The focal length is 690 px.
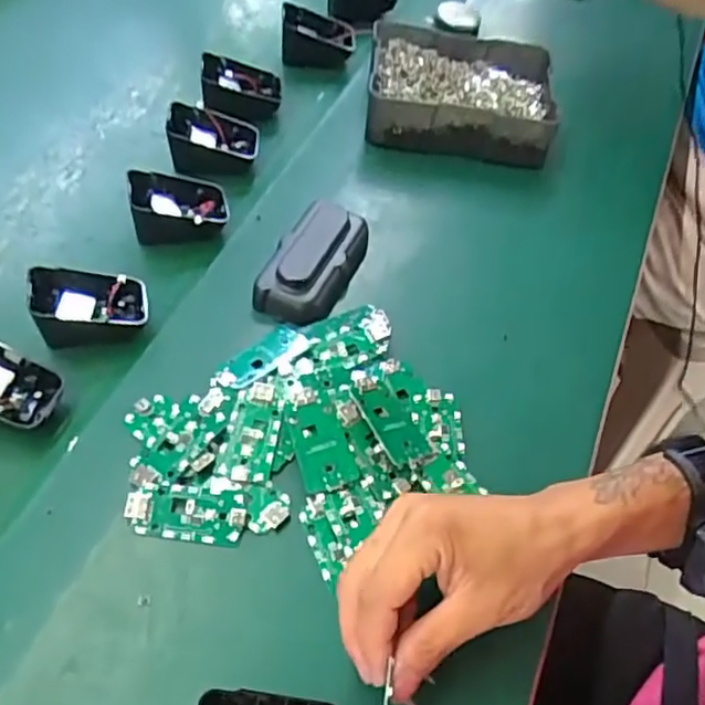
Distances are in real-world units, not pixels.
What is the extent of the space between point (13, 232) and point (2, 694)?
1.138 feet

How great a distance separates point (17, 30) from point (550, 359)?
2.098ft

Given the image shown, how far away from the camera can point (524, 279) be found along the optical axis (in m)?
0.676

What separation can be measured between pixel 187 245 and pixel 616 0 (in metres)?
0.621

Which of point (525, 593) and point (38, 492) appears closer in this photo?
point (525, 593)

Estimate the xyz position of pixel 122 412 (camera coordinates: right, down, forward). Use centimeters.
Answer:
(-14.1, 3.9, 43.1)

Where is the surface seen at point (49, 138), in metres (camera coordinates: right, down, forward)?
(-0.251, -0.173, 0.621)

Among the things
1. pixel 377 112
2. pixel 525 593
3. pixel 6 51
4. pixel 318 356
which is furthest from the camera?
pixel 6 51

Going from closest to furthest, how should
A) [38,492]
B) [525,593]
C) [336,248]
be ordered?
1. [525,593]
2. [38,492]
3. [336,248]

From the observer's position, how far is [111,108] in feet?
2.076

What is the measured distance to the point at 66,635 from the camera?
343 millimetres

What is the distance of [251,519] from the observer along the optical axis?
1.288 ft

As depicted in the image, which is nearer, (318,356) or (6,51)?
(318,356)

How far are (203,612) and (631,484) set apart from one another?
235 millimetres

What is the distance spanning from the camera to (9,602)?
0.357 metres

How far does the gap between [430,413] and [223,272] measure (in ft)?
0.596

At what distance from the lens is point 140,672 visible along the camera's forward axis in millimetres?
334

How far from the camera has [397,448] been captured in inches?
16.10

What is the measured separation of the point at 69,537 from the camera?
1.246 ft

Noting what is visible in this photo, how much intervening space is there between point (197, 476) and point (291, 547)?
68 millimetres

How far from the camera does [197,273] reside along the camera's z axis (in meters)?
0.520

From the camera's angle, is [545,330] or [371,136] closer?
[371,136]

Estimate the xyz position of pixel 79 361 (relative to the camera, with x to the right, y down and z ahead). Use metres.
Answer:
(-0.179, 0.009, 0.468)
